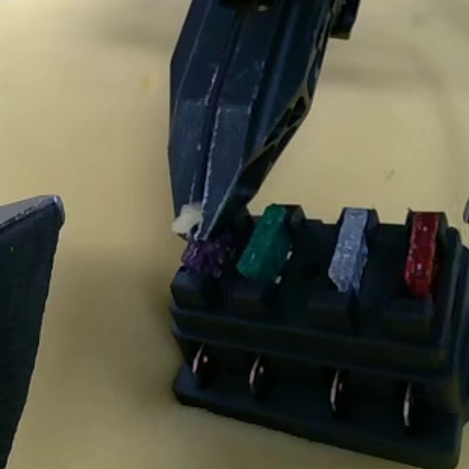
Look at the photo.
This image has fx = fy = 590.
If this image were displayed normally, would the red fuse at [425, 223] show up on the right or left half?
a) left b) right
b
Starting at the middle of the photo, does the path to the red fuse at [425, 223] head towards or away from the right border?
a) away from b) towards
b
